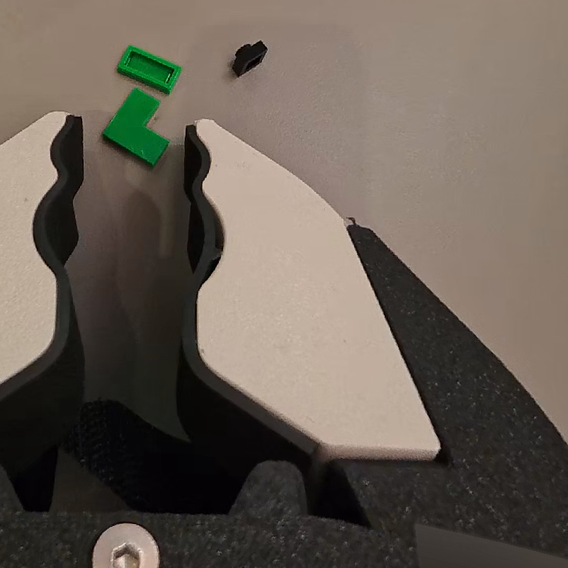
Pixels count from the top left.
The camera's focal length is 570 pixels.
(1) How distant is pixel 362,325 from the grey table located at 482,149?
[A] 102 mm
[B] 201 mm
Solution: [A] 102 mm
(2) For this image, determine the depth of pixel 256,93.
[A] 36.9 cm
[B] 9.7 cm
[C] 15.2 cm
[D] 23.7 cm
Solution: [C] 15.2 cm
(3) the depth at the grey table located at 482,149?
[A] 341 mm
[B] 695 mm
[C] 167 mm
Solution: [C] 167 mm
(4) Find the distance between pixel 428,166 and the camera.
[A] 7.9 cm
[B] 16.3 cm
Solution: [B] 16.3 cm
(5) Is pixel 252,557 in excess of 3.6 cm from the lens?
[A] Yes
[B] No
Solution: [A] Yes
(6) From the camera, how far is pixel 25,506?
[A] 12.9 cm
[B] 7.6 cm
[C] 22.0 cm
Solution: [A] 12.9 cm
